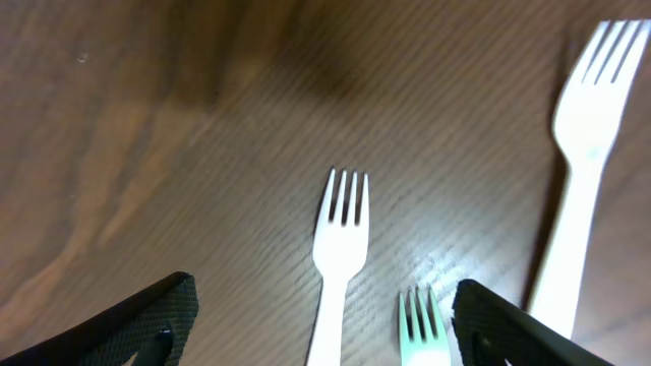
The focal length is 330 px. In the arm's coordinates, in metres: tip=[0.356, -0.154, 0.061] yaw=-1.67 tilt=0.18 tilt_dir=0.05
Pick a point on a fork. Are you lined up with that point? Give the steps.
Fork: at (591, 106)
Going straight down, the gripper lands at: (326, 223)
Error right in the picture ≈ 0.113 m
Error up in the picture ≈ 0.054 m
Picture right, in the arm's axes = (cos(yaw), sin(yaw)) = (cos(-1.67), sin(-1.67)) = (-0.099, -0.995)
Picture up, in the arm's axes = (-sin(yaw), cos(yaw)) = (0.995, -0.099)
Move = error right × picture right + error up × picture up = 0.113 × (-0.099, -0.995) + 0.054 × (0.995, -0.099) = (0.043, -0.118) m
New position = tip + move = (0.356, -0.154) + (0.043, -0.118) = (0.399, -0.272) m
Distance to move = √(0.043² + (-0.118)²) = 0.126 m
Lined up (within 0.02 m)? 0.126 ≥ 0.02, so no
